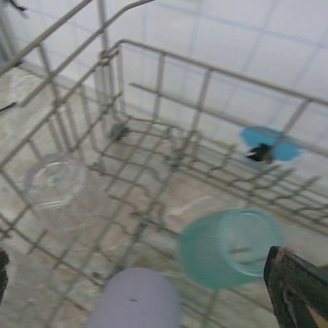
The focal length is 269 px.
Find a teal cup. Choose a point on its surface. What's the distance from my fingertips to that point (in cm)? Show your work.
Where the fingertips would meet: at (134, 262), depth ≈ 9.5 cm
Teal cup: at (229, 247), depth ≈ 21.2 cm
Ahead = object depth − fingertip depth = 21.2 − 9.5 = 11.7 cm
Right of the fingertips ≈ 7.8 cm
Down from the fingertips ≈ 3.2 cm
Total distance = √(ahead² + right² + down²) = √(11.7² + 7.8² + 3.2²) = 14.4 cm
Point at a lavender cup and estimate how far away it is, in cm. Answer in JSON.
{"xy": [137, 301], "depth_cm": 20.9}
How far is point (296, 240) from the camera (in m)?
0.358
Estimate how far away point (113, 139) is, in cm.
41.5
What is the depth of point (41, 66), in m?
0.599
